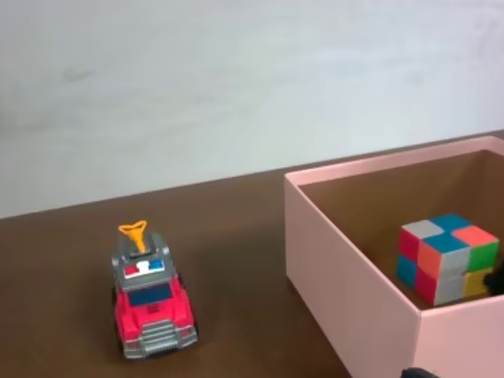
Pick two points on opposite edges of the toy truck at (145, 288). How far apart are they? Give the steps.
Physical span ≈ 10.8 cm
Endpoints: (130, 226), (162, 354)
Apparent span = sqrt((162 - 130)^2 + (354 - 226)^2) = 132 px
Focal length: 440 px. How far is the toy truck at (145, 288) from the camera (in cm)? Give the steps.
Depth = focal length * physical span / apparent span = 440 * 10.8 / 132 = 36.0 cm
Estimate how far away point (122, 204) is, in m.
0.609
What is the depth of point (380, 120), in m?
0.631
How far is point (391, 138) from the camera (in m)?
0.647
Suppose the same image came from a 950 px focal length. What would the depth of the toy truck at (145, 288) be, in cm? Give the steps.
Depth = focal length * physical span / apparent span = 950 * 10.8 / 132 = 77.7 cm
